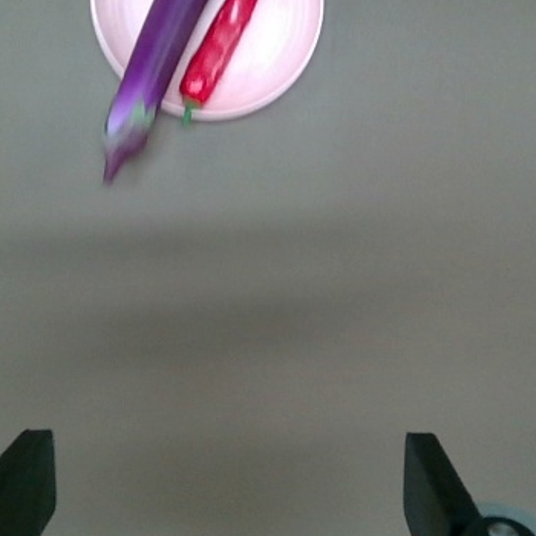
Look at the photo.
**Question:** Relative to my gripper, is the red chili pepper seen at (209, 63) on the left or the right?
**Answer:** left

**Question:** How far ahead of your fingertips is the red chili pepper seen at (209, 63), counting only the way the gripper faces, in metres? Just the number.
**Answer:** 0.352

